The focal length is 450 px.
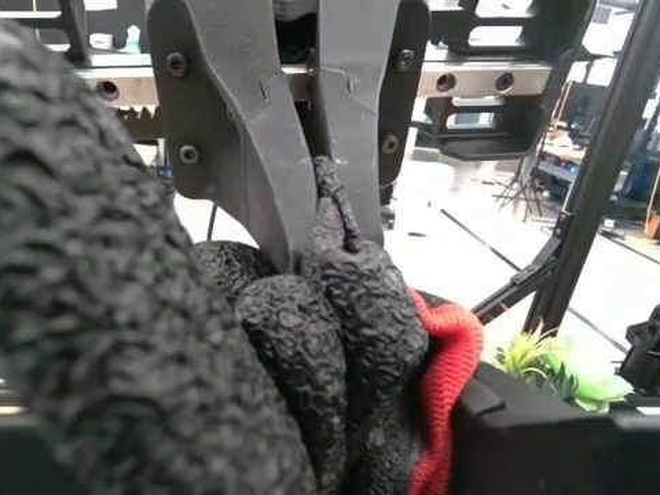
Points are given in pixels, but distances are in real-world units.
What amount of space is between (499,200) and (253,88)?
5.17m

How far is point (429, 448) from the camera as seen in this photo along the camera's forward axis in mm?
73

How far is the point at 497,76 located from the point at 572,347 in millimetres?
470

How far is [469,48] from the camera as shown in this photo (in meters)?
0.15

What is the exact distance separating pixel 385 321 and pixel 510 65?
11.2cm

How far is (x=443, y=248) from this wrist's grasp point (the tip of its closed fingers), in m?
3.79

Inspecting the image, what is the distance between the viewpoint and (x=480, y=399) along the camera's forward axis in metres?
0.06

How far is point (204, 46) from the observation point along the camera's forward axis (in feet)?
0.32

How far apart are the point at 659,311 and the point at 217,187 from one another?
82.3 cm

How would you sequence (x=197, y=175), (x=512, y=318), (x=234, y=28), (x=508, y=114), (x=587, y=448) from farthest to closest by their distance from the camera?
1. (x=512, y=318)
2. (x=508, y=114)
3. (x=197, y=175)
4. (x=234, y=28)
5. (x=587, y=448)

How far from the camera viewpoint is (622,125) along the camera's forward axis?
1.707 ft

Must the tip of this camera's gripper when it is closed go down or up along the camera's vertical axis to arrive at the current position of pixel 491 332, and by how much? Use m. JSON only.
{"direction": "down", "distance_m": 0.088}

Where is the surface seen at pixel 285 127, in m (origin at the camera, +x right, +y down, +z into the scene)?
(-0.009, -0.024, 0.088)

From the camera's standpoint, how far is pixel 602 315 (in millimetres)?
3085

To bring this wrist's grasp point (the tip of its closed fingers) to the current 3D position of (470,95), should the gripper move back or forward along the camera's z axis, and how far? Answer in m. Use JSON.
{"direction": "forward", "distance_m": 0.038}

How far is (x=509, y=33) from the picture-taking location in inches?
5.82

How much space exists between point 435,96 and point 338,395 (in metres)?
0.11

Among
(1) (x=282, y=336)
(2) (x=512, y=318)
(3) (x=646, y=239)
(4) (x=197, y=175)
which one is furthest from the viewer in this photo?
(3) (x=646, y=239)

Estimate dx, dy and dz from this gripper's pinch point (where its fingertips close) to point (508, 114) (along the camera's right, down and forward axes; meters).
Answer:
(0.061, -0.067, 0.052)

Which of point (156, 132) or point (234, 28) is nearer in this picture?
point (234, 28)

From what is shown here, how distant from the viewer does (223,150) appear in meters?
0.12

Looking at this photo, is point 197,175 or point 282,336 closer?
point 282,336

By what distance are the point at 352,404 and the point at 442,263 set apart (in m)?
3.47

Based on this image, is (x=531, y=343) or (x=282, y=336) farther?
(x=531, y=343)

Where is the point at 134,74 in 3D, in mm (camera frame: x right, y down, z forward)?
(-54, -48, 119)

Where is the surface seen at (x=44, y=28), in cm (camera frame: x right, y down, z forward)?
(-8.1, -6.2, 12.0)

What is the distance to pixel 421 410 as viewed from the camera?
7.8 cm
